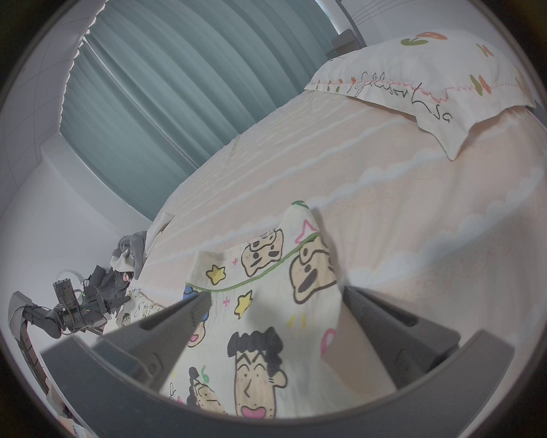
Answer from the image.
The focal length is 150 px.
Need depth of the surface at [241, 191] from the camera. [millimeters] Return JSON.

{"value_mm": 249}

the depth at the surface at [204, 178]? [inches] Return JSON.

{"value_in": 23.6}

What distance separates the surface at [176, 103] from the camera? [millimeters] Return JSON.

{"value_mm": 909}

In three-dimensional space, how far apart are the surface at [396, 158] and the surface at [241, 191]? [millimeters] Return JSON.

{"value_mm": 221}

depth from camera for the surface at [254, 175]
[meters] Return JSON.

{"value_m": 0.260}

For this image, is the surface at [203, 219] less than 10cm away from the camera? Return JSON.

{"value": false}

